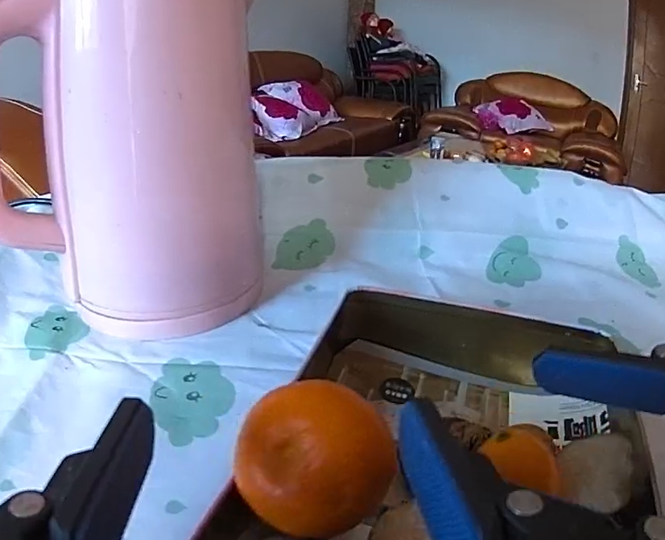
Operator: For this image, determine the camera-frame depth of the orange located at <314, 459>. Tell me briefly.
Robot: I'd estimate 122 mm.
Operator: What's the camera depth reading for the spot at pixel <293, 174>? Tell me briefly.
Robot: 428 mm from the camera.
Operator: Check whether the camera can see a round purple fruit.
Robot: No
